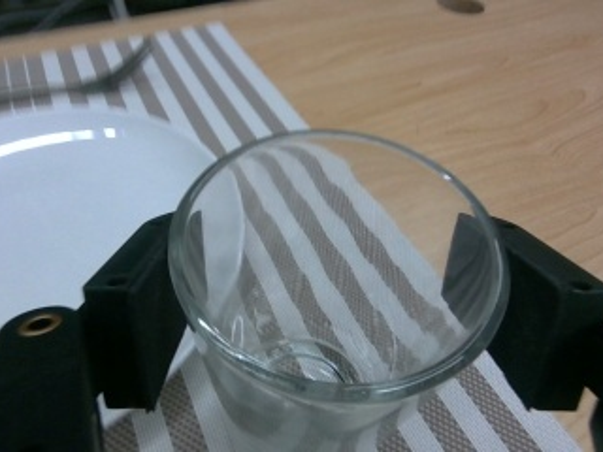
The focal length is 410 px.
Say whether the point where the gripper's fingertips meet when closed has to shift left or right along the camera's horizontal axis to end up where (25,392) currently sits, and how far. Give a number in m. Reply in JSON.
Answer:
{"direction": "left", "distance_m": 0.043}

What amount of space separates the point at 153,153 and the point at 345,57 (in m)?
0.186

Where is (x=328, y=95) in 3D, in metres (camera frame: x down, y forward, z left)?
(-0.096, 0.298, -0.020)

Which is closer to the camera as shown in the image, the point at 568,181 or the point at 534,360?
the point at 534,360

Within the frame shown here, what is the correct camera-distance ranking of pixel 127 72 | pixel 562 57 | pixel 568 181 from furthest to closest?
pixel 562 57
pixel 127 72
pixel 568 181

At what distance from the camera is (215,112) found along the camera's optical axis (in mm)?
275

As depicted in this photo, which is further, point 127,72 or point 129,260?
point 127,72

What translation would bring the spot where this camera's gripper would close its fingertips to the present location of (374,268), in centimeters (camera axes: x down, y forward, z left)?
(0.7, 2.0, -1.7)

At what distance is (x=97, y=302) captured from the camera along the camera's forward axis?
68mm

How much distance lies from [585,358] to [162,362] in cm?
7.9

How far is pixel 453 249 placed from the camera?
9.8 centimetres

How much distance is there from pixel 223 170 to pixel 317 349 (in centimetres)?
9.4

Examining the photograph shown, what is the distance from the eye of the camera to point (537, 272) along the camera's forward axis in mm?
77

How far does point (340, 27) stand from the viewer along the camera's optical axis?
369mm

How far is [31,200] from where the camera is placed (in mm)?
212

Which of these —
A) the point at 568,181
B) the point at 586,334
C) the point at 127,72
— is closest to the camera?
the point at 586,334

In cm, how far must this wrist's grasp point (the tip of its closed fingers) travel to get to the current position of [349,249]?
2.3

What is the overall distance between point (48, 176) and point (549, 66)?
38.8 cm

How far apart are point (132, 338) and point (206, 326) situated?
14 millimetres

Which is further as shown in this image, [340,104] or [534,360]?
[340,104]

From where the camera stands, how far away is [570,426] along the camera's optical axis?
0.539ft

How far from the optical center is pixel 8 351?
0.195 feet

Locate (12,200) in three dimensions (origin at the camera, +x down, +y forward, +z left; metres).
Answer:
(-0.014, 0.211, 0.155)

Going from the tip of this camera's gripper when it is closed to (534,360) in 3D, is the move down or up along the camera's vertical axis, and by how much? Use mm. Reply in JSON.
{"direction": "down", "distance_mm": 19}

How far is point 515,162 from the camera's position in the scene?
0.868ft

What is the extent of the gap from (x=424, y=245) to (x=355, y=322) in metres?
0.053

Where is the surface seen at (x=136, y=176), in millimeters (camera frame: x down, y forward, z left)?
(-28, 226, 93)
